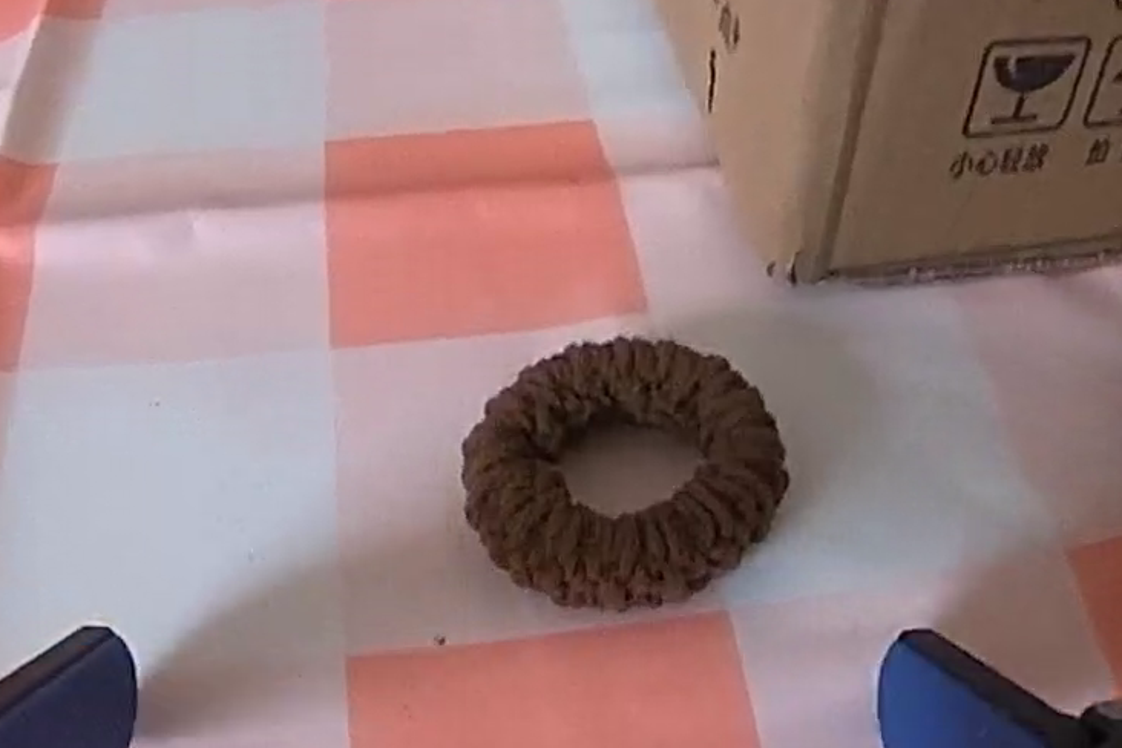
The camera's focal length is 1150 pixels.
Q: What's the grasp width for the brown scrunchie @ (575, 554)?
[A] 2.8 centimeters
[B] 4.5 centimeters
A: B
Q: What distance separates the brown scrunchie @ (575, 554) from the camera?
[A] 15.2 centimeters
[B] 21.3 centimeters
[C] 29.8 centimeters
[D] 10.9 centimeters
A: A
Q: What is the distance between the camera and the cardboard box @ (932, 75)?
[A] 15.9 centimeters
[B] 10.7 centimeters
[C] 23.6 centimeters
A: A
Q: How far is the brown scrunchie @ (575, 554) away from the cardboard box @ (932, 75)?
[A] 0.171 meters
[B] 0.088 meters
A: B
